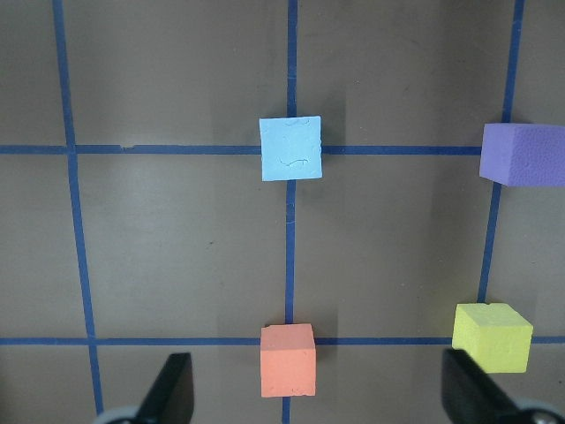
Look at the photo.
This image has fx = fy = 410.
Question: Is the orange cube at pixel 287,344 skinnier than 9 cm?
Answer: Yep.

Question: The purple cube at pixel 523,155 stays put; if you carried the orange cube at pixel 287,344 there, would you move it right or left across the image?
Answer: right

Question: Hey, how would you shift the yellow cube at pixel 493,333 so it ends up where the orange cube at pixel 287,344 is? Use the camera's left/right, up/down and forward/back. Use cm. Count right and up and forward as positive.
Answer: -22.7, -1.6, +1.2

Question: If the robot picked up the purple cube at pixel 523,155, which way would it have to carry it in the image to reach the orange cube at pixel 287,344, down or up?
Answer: down

